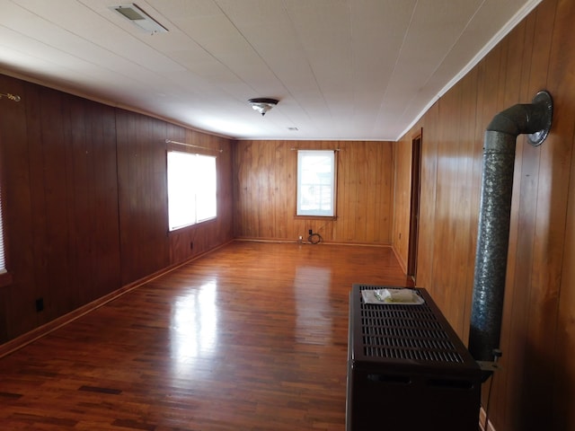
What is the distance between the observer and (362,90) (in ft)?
10.6

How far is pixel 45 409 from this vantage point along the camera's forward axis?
7.13ft

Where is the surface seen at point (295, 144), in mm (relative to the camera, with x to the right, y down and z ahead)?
(166, -1553, 7734)

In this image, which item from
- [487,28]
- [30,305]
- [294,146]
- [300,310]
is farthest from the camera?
[294,146]

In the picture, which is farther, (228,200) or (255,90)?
(228,200)

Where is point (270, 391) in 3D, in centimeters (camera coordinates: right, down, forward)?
(-11, 118, 237)

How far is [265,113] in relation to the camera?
4.22m

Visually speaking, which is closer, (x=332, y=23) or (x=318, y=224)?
(x=332, y=23)

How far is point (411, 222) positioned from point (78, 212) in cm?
422

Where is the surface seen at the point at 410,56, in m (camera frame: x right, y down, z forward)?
(0.79, -1.03, 2.30)

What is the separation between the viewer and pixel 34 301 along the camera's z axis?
10.2 feet

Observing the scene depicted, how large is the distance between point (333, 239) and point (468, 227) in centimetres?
545

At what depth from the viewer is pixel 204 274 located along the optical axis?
5219 millimetres

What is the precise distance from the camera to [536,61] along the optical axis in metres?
1.50

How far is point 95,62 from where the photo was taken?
2.53m

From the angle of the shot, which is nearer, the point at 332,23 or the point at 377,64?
the point at 332,23

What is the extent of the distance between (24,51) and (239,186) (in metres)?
5.74

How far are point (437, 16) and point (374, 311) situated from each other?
4.76 ft

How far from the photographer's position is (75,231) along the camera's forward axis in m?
3.57

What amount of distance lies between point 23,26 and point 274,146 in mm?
6030

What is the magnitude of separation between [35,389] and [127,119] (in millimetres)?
3022

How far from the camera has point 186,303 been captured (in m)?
4.03

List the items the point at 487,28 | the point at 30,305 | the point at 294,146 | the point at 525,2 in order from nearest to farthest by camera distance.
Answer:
the point at 525,2 < the point at 487,28 < the point at 30,305 < the point at 294,146
